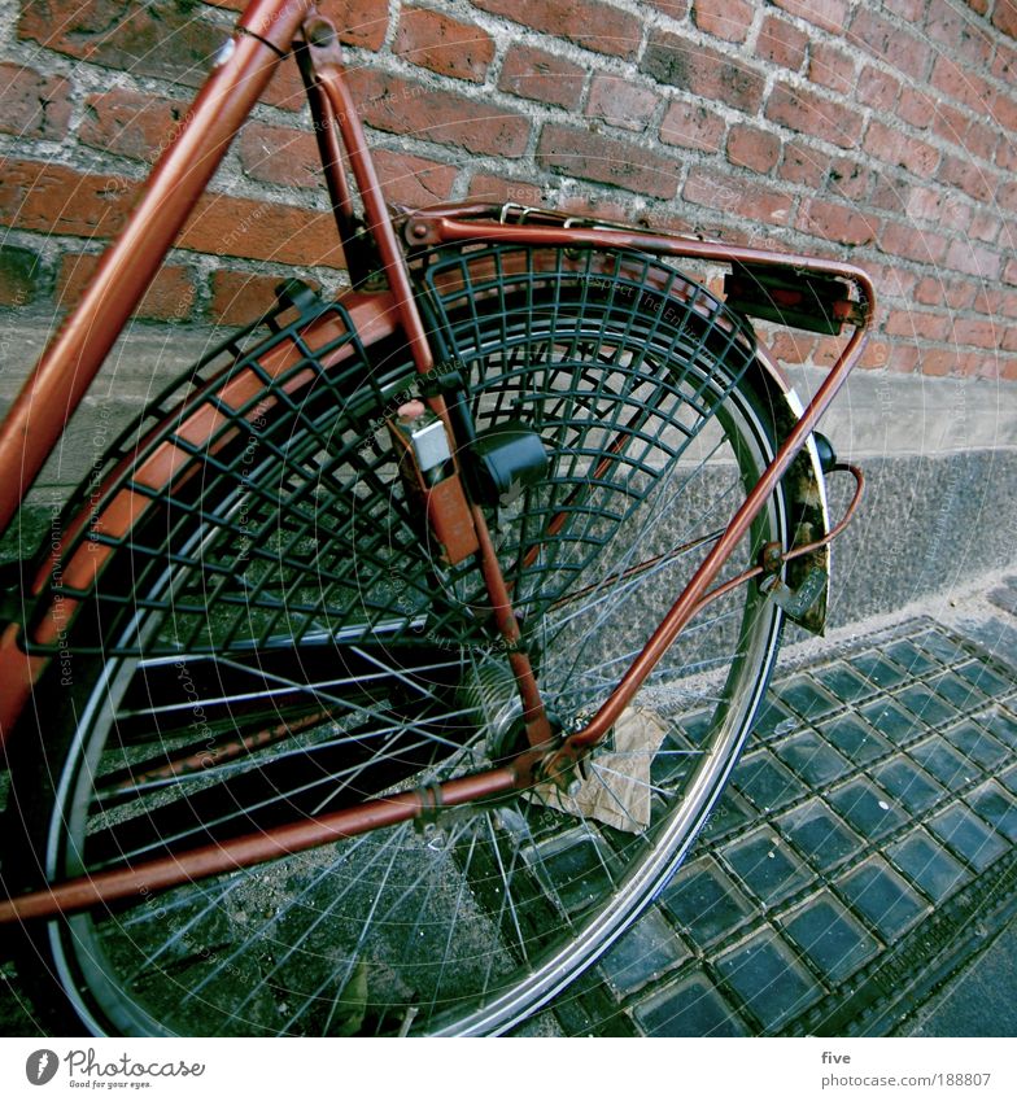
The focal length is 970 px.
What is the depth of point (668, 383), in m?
0.932
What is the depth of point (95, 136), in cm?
90.1
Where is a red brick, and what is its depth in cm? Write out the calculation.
Pixel: (437, 114)
Endpoints: (350, 88), (527, 140)
Apparent size = √((527 - 350)² + (140 - 88)²) = 184 px
Actual size ≈ 20.0 cm
Distance from the camera = focal length × actual size / apparent size = 970 × 20.0 / 184 = 105.4 cm
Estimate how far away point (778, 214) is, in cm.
139.9
